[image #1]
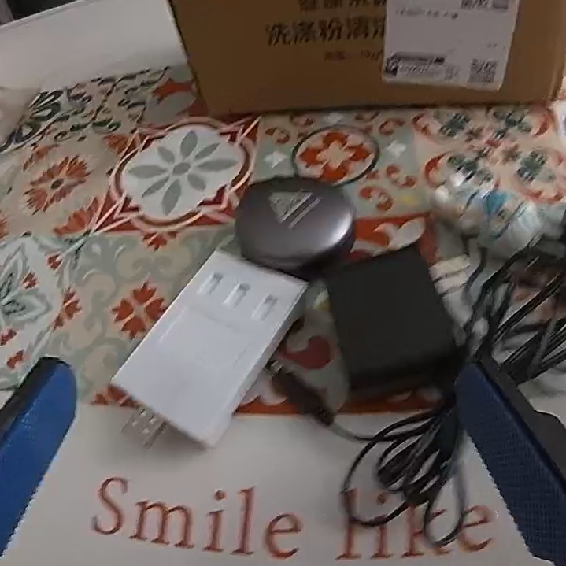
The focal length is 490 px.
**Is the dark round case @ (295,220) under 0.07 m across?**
yes

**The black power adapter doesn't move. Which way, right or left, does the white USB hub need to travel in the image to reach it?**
right

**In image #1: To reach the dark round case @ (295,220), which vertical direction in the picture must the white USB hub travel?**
up

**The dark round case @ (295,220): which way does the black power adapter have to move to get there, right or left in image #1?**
left

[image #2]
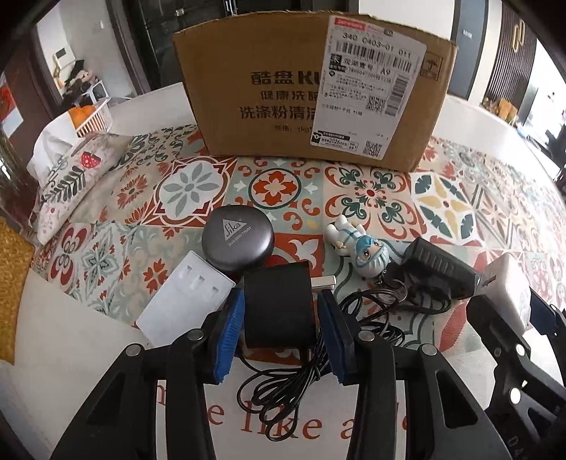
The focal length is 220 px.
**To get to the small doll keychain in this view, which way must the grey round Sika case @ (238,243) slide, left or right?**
right

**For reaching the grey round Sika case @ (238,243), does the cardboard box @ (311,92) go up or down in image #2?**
down

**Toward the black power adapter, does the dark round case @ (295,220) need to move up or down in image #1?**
down

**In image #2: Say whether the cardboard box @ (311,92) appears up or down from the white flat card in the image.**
up

